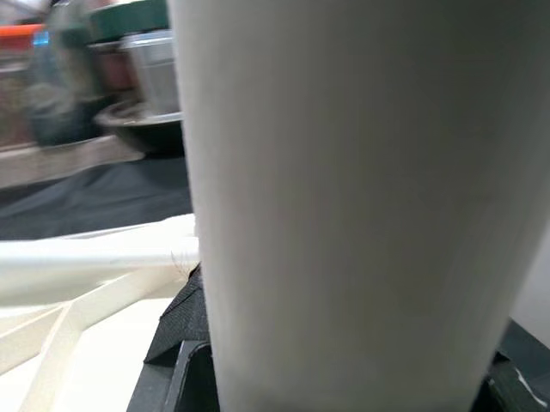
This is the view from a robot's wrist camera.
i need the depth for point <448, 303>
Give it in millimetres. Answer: 52 millimetres.
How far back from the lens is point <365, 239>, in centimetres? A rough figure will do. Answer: 5 centimetres.
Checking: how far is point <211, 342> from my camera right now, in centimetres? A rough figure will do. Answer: 6 centimetres.
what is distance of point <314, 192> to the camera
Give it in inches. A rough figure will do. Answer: 2 inches.
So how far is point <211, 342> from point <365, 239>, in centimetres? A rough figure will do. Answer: 4 centimetres.
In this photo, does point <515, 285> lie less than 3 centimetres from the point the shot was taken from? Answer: No.
